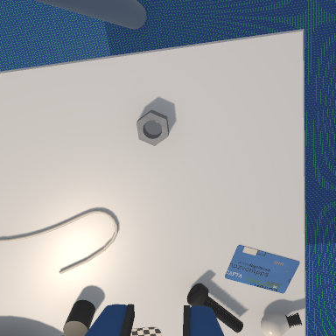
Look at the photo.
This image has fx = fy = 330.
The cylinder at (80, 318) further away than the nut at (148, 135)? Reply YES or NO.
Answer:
YES
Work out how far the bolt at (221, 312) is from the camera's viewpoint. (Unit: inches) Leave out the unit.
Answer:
16.9
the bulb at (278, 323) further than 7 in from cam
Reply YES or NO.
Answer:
YES
